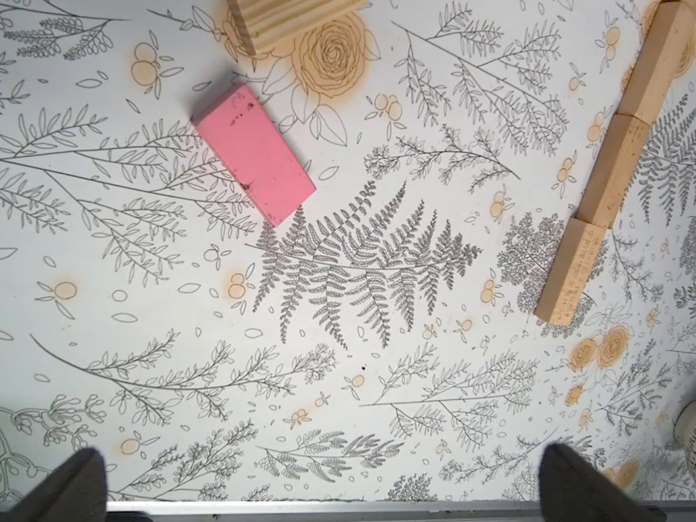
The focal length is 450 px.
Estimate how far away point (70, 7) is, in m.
0.175
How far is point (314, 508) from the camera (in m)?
0.302
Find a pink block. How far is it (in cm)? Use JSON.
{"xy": [237, 128], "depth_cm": 19.9}
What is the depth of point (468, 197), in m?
0.285
